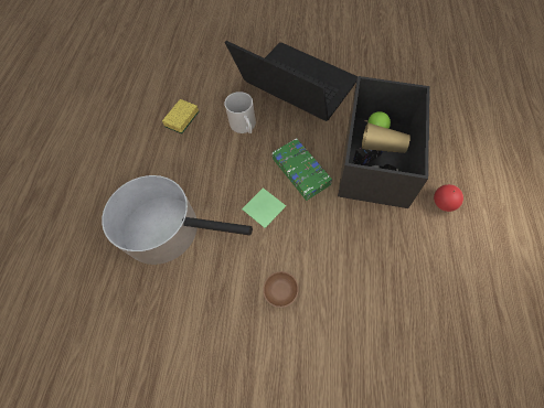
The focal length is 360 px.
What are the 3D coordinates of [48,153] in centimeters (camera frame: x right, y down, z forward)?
(-66.5, -15.3, 112.1)

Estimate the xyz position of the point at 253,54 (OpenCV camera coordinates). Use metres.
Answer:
(-0.051, -0.417, 0.984)

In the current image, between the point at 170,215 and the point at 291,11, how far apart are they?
3.040 ft

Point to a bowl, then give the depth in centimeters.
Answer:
(280,289), 90.1 centimeters

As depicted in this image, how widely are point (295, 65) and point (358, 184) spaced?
1.777ft

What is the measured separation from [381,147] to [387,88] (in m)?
0.19

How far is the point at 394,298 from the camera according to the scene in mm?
877

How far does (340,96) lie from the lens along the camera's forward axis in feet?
3.76

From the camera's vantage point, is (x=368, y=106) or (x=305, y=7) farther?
(x=305, y=7)

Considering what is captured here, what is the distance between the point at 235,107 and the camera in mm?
1119

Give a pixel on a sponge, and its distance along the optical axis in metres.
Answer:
[180,116], 1.119 metres

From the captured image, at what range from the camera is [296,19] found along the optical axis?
1.34 m

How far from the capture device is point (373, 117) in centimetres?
95.9

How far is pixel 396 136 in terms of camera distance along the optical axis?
0.91 meters

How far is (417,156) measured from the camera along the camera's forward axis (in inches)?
36.59

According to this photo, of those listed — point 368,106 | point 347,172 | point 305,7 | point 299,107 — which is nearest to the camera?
point 347,172

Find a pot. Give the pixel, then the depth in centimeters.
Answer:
(156,219), 100.2 centimeters

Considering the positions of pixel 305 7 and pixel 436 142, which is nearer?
pixel 436 142

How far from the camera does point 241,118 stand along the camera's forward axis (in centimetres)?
105.3

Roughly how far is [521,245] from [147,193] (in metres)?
1.01

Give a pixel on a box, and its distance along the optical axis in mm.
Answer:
[301,169], 1008 mm
